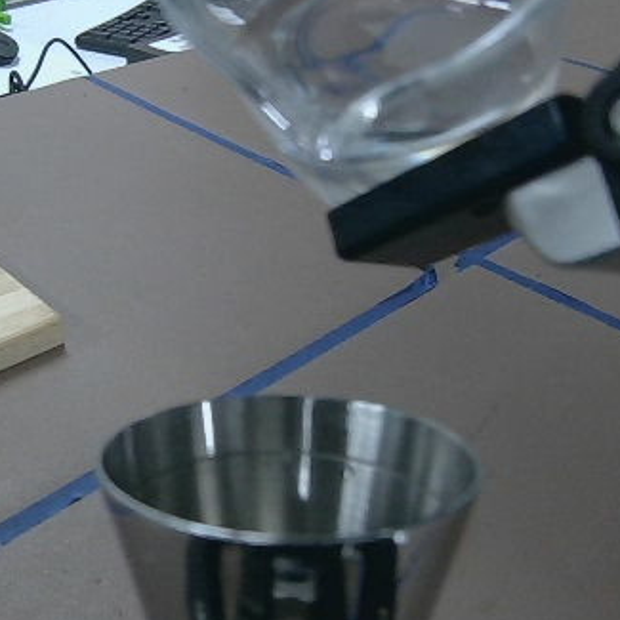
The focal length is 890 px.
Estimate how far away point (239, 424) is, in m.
0.134
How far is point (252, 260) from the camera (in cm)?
52.7
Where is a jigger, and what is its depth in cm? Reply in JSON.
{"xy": [250, 558], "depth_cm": 9.1}
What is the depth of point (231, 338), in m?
0.459
